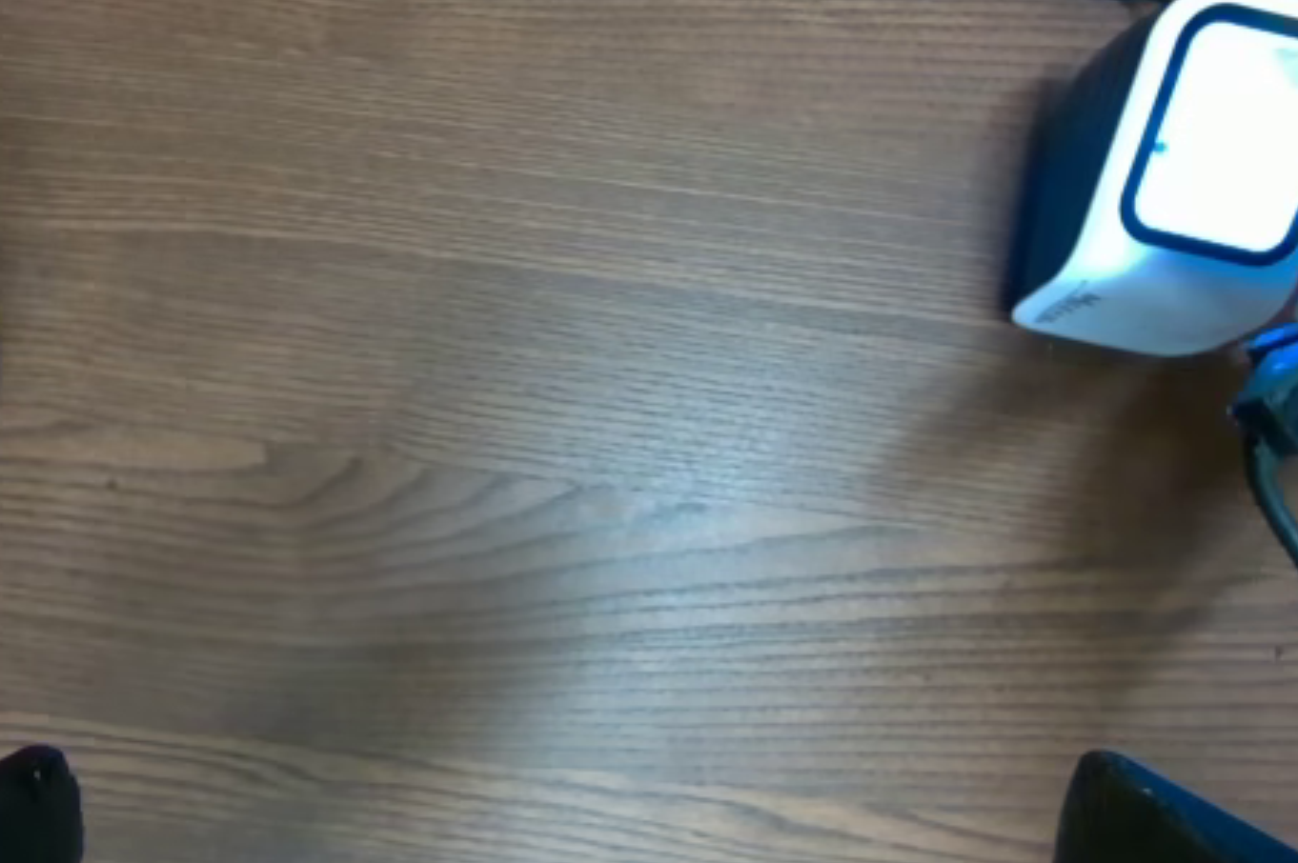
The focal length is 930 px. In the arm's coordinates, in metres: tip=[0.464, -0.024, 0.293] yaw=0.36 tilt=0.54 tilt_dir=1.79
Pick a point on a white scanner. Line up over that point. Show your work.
White scanner: pixel (1199, 164)
Spot straight below the gripper: (496, 610)
Gap right in the image ≈ 0.256 m
Gap up in the image ≈ 0.171 m
Image right, in the arm's axes = (cos(yaw), sin(yaw)) = (cos(0.36), sin(0.36)) = (0.936, 0.352)
Image up, in the arm's axes = (-sin(yaw), cos(yaw)) = (-0.352, 0.936)
Move = gap right × image right + gap up × image up = 0.256 × (0.936, 0.352) + 0.171 × (-0.352, 0.936) = (0.179, 0.250) m
New position = tip + move = (0.464, -0.024) + (0.179, 0.250) = (0.643, 0.226) m
Length of the move = √(0.179² + 0.250²) = 0.307 m
Lined up already (within 0.02 m)? 0.307 ≥ 0.02, so no
